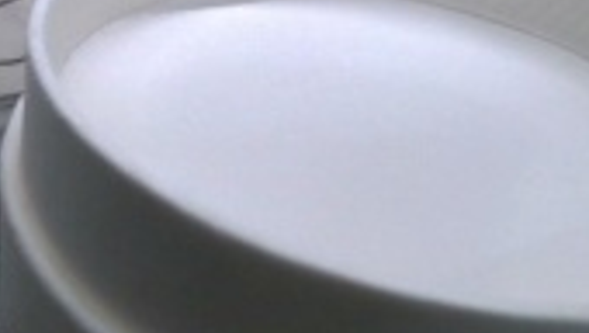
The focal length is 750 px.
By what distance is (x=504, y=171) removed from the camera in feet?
0.259

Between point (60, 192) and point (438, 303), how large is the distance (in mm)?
29

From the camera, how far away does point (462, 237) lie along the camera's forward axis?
0.234 feet

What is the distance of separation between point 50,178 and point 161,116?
0.023 metres

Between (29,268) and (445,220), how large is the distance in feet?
0.127

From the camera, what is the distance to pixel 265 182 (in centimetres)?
7.4

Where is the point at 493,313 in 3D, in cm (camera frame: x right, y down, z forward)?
(1.3, 0.9, 4.8)

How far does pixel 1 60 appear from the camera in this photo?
191.8cm

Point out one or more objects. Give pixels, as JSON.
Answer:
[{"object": "top cup", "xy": [407, 265]}]

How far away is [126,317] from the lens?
2.13 inches

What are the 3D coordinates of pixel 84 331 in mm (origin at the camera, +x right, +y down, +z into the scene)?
(-16, 12, 55)

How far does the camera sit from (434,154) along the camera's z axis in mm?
80

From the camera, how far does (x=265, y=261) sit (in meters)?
0.048

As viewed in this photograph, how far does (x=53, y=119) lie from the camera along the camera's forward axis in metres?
0.055
